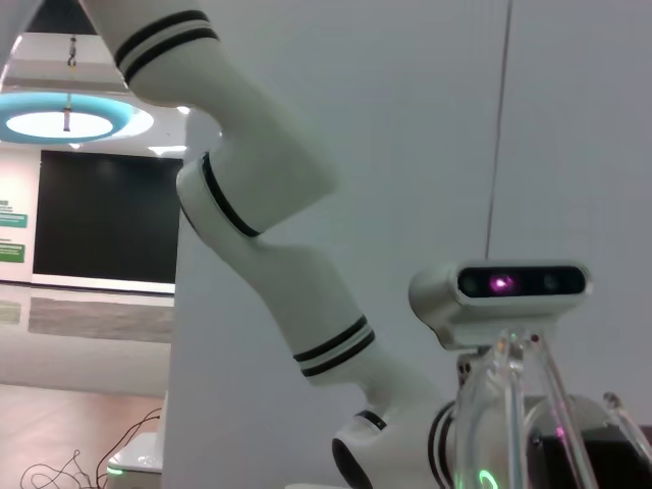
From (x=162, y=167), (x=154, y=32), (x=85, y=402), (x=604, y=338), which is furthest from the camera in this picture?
(x=162, y=167)

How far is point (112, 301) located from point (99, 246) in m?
0.363

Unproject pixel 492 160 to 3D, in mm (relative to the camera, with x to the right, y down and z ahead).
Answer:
(181, -97, 702)

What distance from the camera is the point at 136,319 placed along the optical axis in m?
3.603

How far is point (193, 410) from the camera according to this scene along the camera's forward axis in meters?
0.747

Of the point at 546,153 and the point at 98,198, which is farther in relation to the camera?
the point at 98,198

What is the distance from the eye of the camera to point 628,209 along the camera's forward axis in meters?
0.687

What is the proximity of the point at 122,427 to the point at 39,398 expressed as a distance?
1.665 feet

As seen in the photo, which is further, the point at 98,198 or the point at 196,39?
the point at 98,198

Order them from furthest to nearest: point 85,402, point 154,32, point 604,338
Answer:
1. point 85,402
2. point 604,338
3. point 154,32

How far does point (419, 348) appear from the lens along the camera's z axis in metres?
0.716

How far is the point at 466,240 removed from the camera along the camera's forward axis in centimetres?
70.8

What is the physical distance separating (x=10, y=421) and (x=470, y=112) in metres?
2.384

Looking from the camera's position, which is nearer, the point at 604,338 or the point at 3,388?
the point at 604,338

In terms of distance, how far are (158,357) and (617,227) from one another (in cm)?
274.1

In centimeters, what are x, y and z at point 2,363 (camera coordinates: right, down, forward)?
(-159.1, 56.4, 300.1)

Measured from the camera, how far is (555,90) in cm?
69.3

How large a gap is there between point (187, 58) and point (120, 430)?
2289mm

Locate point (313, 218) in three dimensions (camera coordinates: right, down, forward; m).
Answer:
(-0.023, -0.033, 0.727)

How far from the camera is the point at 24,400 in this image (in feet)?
8.628

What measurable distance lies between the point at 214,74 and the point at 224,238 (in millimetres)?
107

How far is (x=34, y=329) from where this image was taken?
341.1cm

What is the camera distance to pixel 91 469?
2.084m
